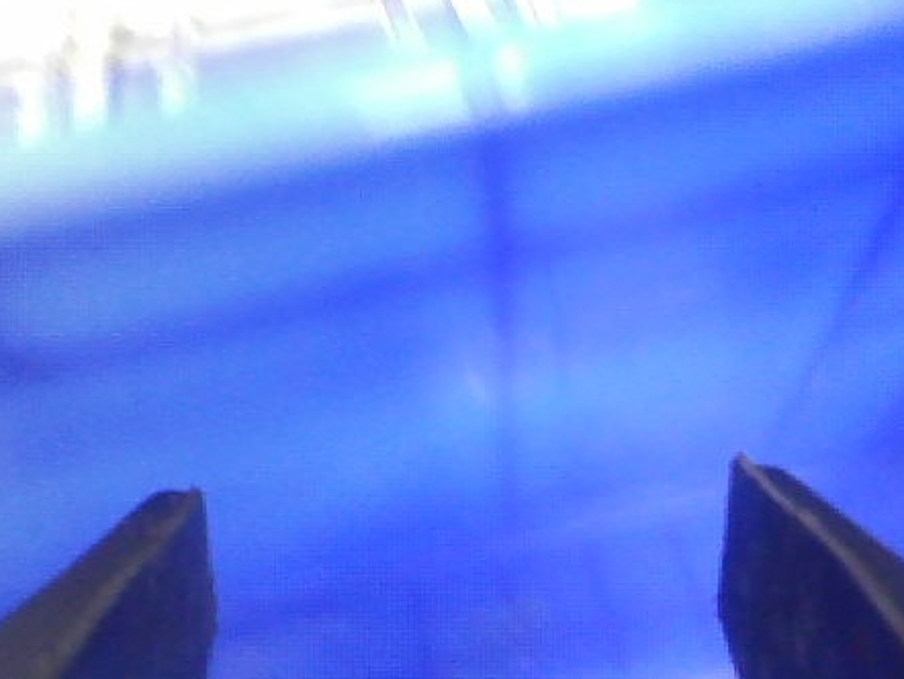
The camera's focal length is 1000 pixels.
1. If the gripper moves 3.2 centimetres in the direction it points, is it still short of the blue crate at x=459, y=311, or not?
yes
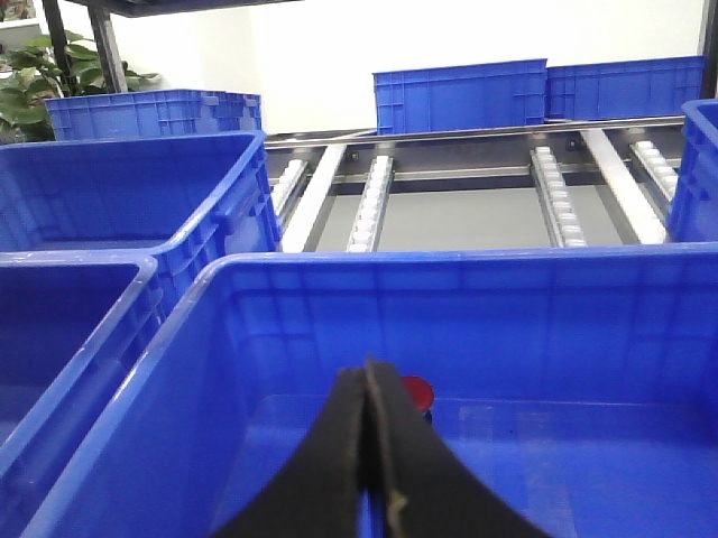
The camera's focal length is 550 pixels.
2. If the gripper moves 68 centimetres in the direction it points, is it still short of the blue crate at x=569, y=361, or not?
no
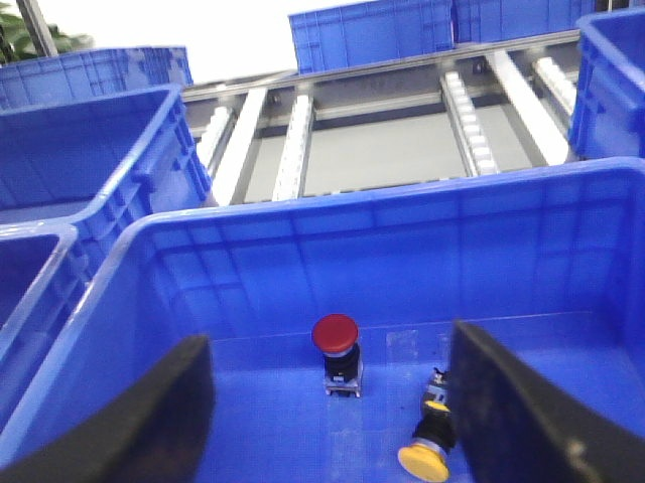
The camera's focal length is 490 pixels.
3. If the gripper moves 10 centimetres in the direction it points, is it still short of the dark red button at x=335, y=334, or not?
yes
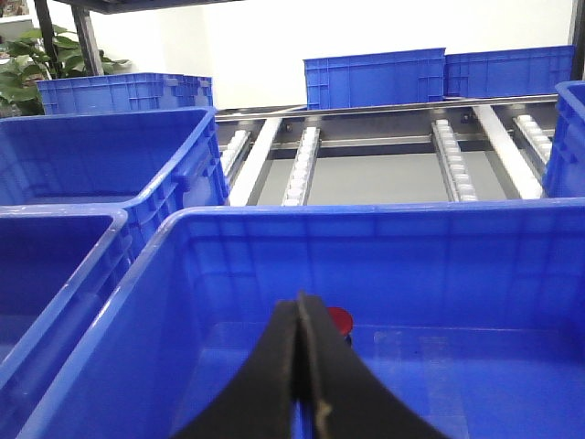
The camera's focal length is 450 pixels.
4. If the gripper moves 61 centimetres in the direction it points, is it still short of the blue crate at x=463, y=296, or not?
no
